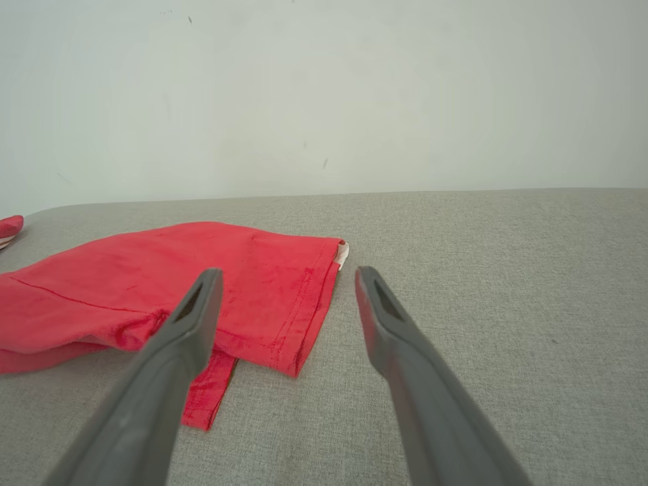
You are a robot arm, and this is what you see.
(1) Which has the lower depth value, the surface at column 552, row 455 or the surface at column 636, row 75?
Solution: The surface at column 552, row 455.
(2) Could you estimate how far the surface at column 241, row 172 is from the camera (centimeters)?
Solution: Approximately 59.6cm.
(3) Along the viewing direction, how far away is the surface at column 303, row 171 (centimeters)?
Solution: Approximately 58.1cm.
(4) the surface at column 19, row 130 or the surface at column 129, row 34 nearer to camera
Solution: The surface at column 129, row 34.
